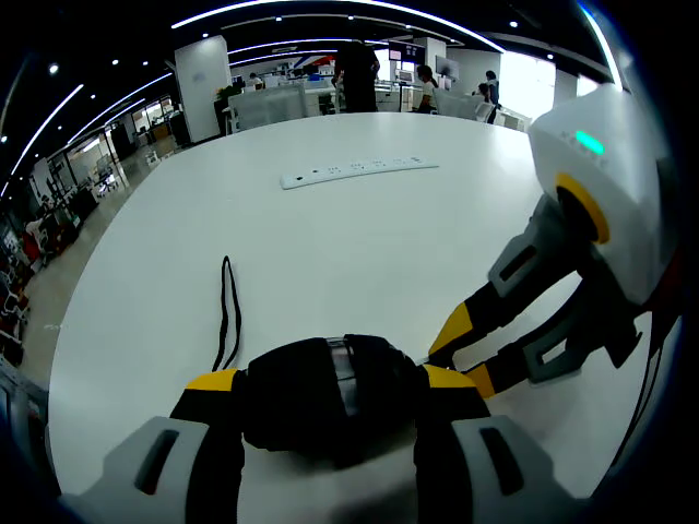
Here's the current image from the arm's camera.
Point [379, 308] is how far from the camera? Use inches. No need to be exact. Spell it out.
seven inches
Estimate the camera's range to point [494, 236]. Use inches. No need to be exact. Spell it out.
ten inches
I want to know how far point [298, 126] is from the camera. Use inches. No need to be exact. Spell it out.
twenty-six inches
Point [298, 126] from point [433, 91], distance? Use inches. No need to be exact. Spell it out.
thirty-seven inches
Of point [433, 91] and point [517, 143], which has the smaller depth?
point [517, 143]
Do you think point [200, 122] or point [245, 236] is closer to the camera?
point [245, 236]
